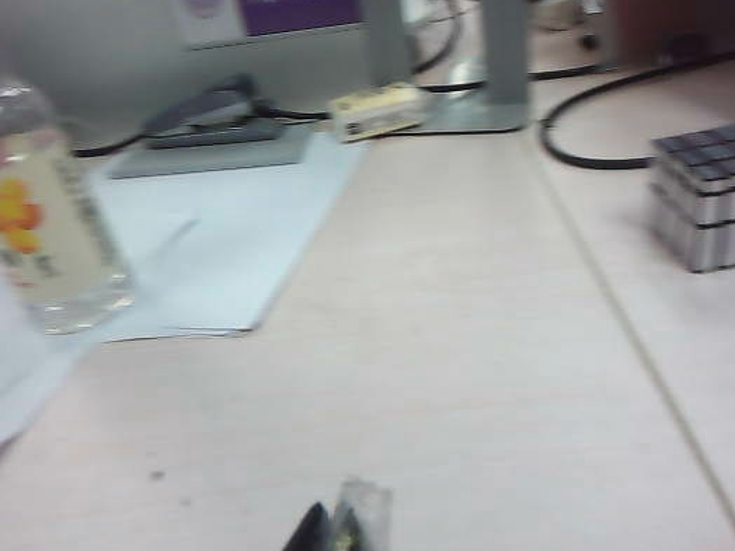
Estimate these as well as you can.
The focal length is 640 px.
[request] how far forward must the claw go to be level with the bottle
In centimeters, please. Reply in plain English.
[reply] Along the tool axis, the bottle sits beyond the tool tip by 24.5 cm.
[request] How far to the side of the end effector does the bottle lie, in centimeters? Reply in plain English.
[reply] The off-center distance of the bottle from the gripper centerline is 19.5 cm left.
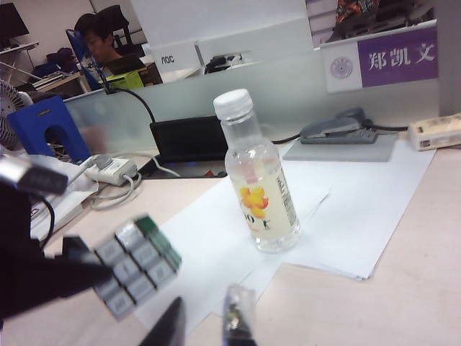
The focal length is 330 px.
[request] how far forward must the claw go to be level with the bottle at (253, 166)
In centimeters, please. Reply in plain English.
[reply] Along the tool axis, the bottle at (253, 166) sits beyond the tool tip by 24.6 cm.
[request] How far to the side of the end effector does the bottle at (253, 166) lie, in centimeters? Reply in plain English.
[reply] The off-center distance of the bottle at (253, 166) from the gripper centerline is 2.5 cm right.
